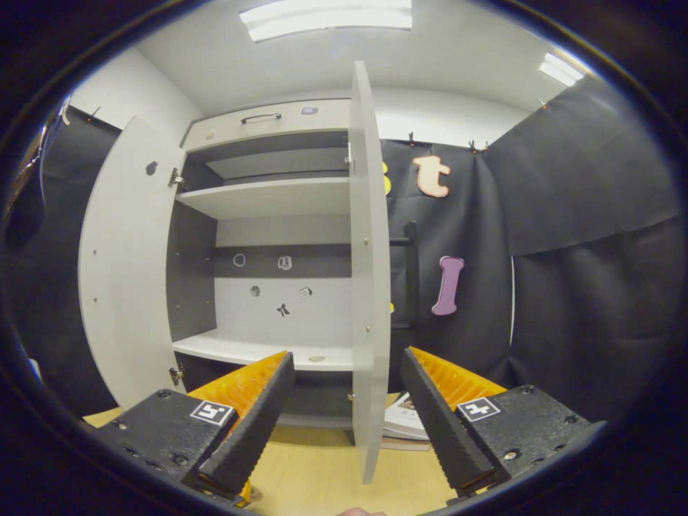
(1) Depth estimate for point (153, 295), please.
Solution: 40.0 centimeters.
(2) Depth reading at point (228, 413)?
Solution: 6.1 centimeters.
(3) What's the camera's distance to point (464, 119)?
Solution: 118.7 centimeters.
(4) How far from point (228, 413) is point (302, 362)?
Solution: 43.6 centimeters.
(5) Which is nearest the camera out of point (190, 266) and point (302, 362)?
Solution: Point (302, 362).
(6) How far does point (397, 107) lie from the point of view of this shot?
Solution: 120.7 centimeters.
